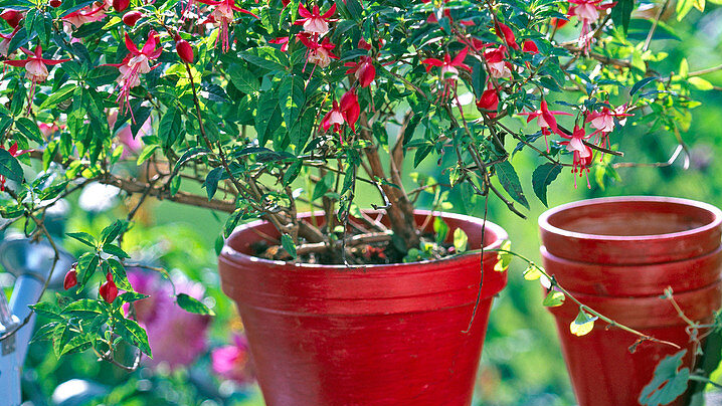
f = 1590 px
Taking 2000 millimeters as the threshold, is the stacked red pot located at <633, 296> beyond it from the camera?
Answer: No
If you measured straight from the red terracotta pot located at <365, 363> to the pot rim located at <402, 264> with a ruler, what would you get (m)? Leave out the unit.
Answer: 0.085
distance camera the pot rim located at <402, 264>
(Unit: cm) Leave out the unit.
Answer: 117.7
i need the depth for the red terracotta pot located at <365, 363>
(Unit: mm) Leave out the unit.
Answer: 1203
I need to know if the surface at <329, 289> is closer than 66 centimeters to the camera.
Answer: No
